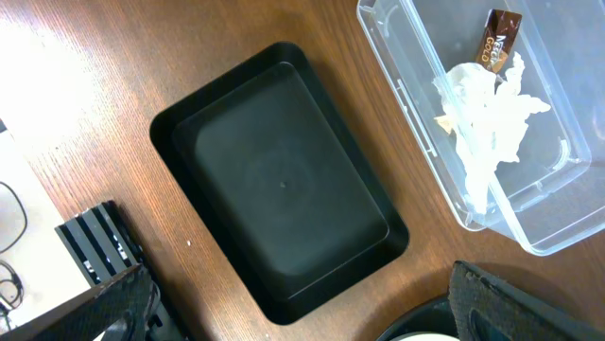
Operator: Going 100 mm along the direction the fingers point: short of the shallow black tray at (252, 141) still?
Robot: Yes.
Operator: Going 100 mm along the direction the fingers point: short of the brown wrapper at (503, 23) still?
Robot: Yes.
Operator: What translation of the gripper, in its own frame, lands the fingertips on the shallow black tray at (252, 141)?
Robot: 0.059 m to the left, 0.056 m down and 0.270 m forward.
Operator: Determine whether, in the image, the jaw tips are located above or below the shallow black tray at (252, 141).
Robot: Below.
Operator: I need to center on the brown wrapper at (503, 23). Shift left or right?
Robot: Right.
